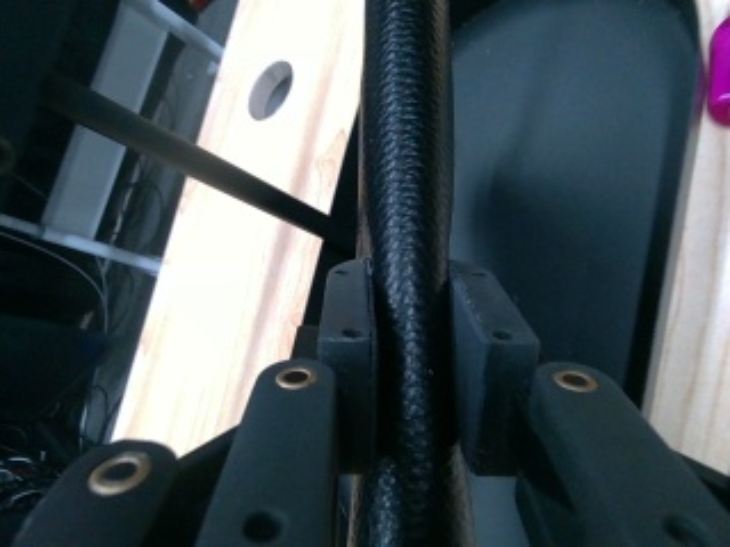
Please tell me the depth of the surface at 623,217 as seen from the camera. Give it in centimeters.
20.0 centimeters
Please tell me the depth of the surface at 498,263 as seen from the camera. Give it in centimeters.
23.2 centimeters
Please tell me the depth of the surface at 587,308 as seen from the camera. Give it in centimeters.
20.1 centimeters
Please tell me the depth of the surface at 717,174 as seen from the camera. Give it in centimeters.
18.7 centimeters
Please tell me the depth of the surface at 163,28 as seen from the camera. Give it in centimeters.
143.7 centimeters
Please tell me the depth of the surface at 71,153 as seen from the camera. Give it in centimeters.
129.7 centimeters
